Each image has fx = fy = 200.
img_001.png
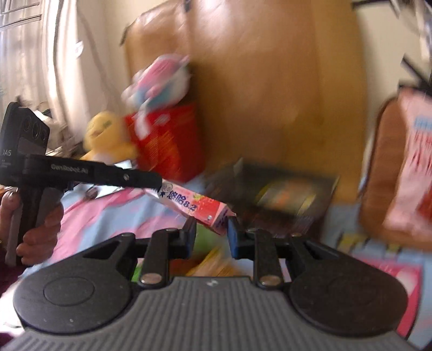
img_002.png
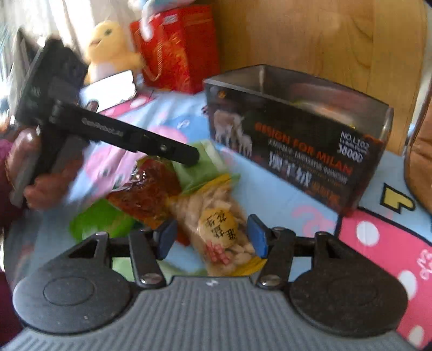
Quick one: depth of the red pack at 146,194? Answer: The distance between the lens and the red pack at 146,194 is 6.4in.
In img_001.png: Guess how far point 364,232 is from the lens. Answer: The distance between the lens and point 364,232 is 9.0in.
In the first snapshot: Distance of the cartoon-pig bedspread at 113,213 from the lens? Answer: From where the picture was taken, the cartoon-pig bedspread at 113,213 is about 15.1in away.
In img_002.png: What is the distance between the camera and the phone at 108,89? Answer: The phone at 108,89 has a depth from the camera of 15.1in.
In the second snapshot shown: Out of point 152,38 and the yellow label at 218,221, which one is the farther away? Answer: Seen from the camera, of point 152,38 and the yellow label at 218,221 the further one is point 152,38.
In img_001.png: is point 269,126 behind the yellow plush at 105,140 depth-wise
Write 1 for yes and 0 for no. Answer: 0
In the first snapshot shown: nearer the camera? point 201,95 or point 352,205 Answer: Of point 352,205 and point 201,95, the one nearer the lens is point 352,205.
